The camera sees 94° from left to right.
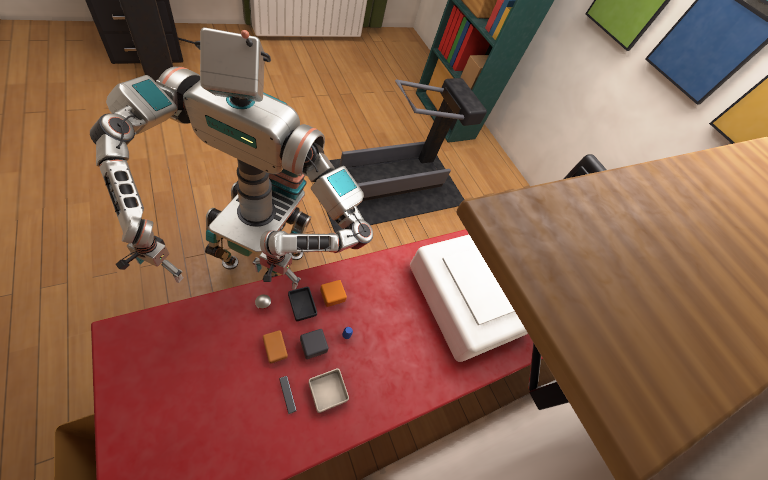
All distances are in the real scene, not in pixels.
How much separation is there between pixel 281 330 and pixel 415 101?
3.022m

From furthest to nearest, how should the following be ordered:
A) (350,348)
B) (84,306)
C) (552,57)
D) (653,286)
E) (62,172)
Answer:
1. (552,57)
2. (62,172)
3. (84,306)
4. (350,348)
5. (653,286)

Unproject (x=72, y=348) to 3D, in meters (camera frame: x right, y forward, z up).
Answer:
(-1.625, 1.889, -0.566)

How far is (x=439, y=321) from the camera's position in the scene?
156.5 centimetres

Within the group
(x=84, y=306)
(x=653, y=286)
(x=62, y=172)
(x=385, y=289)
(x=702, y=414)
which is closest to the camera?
(x=702, y=414)

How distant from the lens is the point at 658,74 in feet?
7.595

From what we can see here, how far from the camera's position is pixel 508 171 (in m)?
3.487

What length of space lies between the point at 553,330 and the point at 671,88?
2.668m

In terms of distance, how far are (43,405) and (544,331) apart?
235.0 centimetres

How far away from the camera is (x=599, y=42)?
8.524 ft

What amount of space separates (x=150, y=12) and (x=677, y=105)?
363.1 centimetres

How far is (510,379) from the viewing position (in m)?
2.352

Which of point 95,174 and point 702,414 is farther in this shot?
point 95,174

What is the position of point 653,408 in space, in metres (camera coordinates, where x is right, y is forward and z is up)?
(0.292, 0.392, -0.183)

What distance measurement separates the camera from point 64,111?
105.49 inches

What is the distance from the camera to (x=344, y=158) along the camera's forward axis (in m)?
2.759

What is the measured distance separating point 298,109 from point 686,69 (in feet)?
9.202

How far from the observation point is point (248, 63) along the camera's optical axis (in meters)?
1.117

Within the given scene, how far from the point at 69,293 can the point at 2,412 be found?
1.994ft

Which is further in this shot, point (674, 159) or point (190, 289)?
point (190, 289)

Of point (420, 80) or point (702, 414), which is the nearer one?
point (702, 414)

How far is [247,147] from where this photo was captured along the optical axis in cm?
140.7

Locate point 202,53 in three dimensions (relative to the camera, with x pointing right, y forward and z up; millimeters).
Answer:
(-544, 1086, 559)
